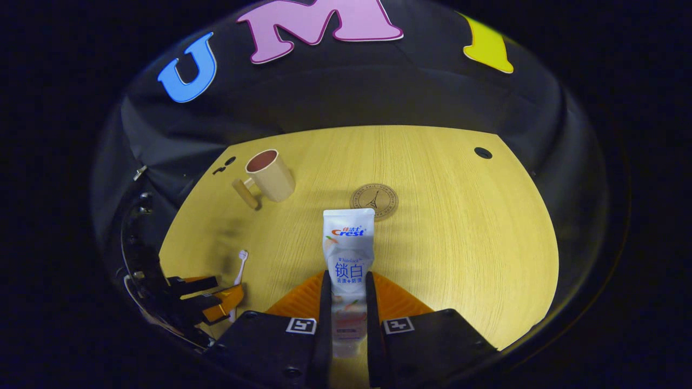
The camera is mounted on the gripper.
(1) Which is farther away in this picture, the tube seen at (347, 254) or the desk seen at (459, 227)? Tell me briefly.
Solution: It's the desk.
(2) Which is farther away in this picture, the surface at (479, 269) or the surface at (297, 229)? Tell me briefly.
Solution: It's the surface at (297, 229).
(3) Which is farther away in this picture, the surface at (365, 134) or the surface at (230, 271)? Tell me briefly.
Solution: It's the surface at (365, 134).
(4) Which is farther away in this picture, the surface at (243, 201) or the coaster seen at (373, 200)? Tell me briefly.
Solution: It's the surface at (243, 201).
